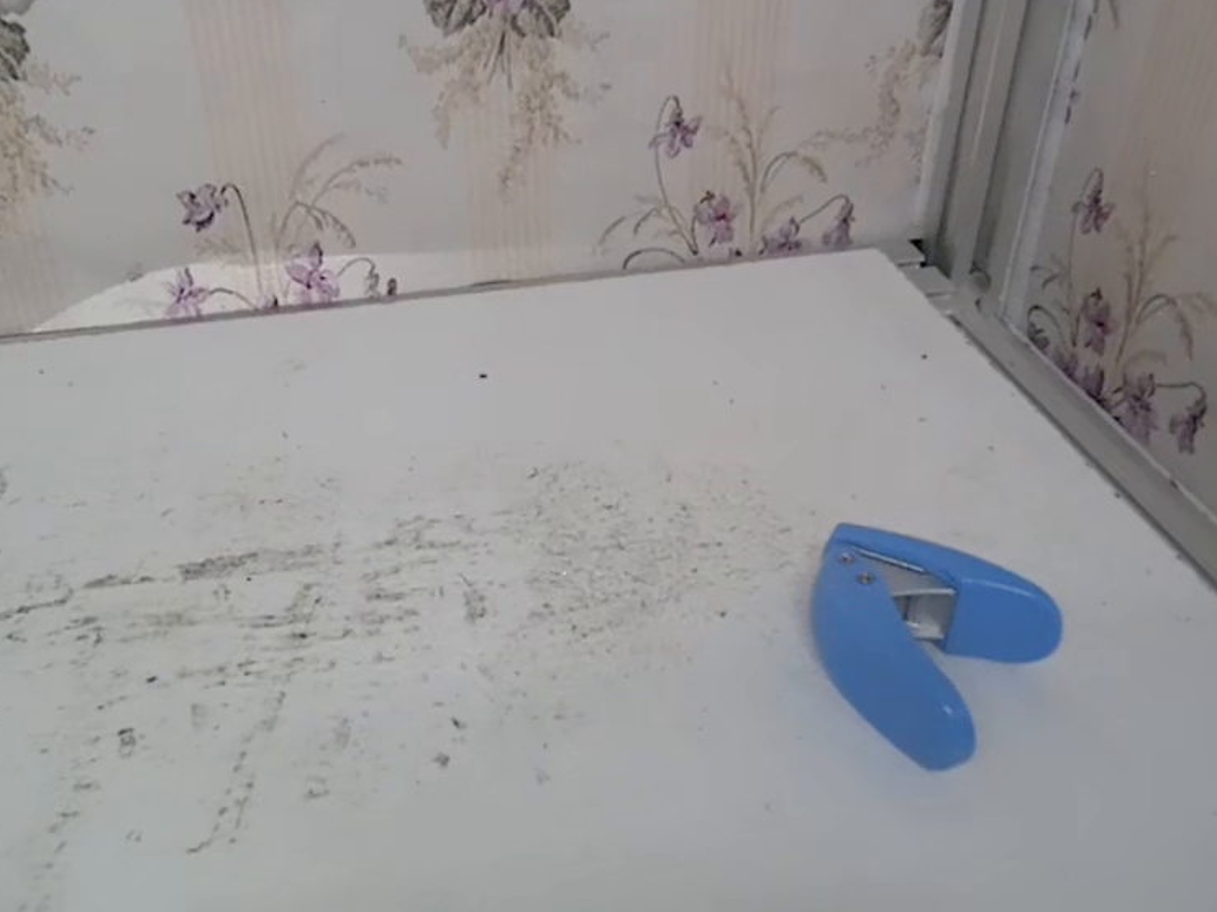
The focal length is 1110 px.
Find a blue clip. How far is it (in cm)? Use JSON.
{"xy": [899, 591], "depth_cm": 28.2}
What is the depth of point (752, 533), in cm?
33.4
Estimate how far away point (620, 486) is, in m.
0.354
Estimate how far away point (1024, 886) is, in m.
0.238
